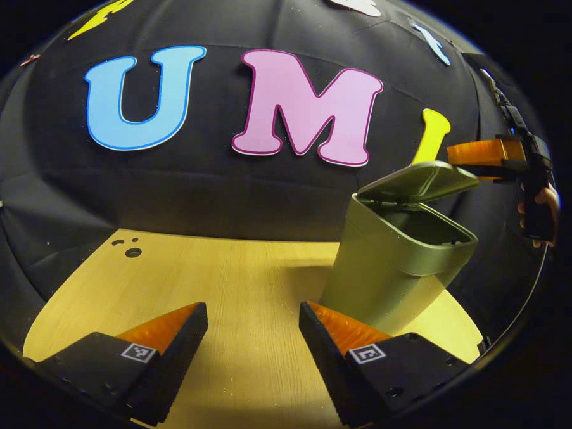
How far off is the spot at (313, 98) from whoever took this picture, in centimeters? 38.7 centimeters.
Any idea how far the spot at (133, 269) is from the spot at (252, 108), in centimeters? 53.5 centimeters.
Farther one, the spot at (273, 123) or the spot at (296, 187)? The spot at (296, 187).
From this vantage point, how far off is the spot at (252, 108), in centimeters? 38.0 centimeters.
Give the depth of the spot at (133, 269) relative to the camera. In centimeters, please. 39.7 centimeters.
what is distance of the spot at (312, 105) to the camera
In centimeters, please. 39.7 centimeters.
